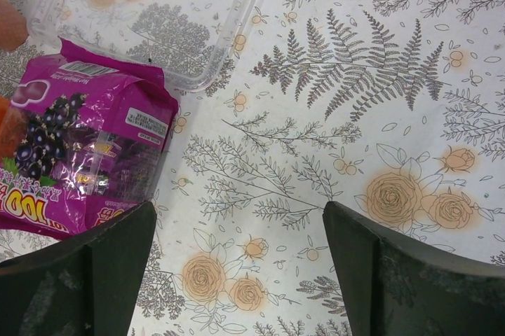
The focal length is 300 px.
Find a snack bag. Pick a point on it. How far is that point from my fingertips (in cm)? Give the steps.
Where the fingertips would meet: at (238, 208), depth ≈ 14.9 cm
Snack bag: at (67, 174), depth ≈ 22.9 cm
Ahead = object depth - fingertip depth = 22.9 - 14.9 = 8.0 cm
Right of the fingertips ≈ -13.1 cm
Down from the fingertips ≈ -1.6 cm
Straight-line distance = √(ahead² + right² + down²) = √(8.0² + (-13.1)² + (-1.6)²) = 15.4 cm
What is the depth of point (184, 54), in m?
0.30
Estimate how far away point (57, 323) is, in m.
0.07
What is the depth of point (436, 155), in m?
0.23
